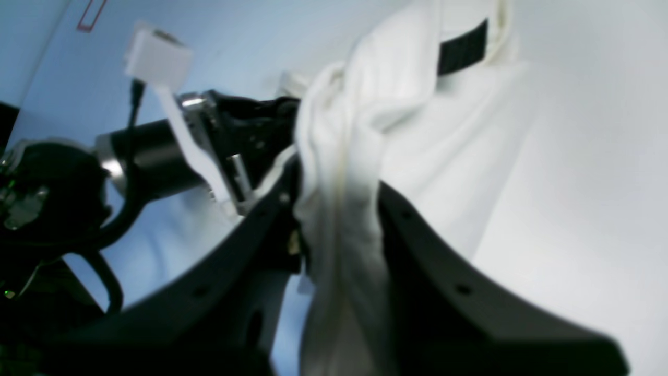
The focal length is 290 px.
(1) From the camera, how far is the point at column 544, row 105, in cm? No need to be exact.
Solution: Roughly 22 cm.
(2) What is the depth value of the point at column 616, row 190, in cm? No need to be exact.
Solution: The camera is 20 cm from the point at column 616, row 190.
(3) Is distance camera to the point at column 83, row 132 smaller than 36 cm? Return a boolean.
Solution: false
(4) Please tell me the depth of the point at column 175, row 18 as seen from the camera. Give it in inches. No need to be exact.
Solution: Its depth is about 18 in.
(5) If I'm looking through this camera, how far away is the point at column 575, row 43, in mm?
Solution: 222 mm, roughly.
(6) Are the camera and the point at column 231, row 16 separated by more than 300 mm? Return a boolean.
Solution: true
